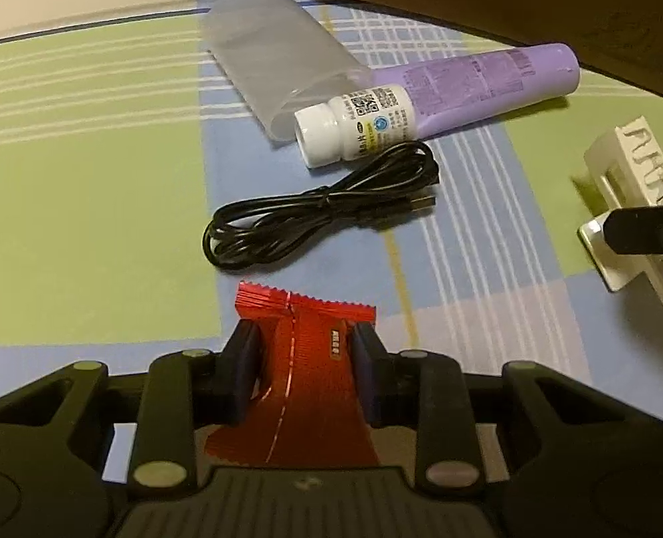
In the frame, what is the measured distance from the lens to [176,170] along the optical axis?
201 mm

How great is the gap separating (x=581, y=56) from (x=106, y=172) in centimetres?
26.5

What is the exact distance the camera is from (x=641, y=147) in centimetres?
17.7

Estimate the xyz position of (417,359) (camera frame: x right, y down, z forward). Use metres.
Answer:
(0.019, 0.020, 0.107)

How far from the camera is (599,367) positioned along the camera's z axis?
0.635 ft

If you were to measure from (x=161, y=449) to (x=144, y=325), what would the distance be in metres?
0.118

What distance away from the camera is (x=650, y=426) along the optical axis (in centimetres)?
6.7

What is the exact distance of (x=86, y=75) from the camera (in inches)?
8.31

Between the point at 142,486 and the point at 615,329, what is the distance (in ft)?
0.685

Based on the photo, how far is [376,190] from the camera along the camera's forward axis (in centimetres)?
18.3

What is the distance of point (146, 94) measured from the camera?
211mm

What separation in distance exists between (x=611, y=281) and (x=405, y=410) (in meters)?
0.154

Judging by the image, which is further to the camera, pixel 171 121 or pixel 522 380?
pixel 171 121

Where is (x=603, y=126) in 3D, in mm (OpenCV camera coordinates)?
(154, -76, 243)

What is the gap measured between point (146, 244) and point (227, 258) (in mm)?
40

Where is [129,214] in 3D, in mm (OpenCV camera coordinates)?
(-82, -21, 191)

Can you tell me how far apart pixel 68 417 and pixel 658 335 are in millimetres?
239

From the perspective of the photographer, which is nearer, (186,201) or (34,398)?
(34,398)

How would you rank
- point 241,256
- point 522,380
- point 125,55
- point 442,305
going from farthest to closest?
point 125,55 → point 442,305 → point 241,256 → point 522,380

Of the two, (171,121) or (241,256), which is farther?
(171,121)

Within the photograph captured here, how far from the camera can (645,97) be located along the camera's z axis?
10.18 inches

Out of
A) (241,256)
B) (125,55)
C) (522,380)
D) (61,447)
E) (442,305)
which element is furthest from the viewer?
(125,55)

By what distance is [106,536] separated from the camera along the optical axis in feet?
0.163
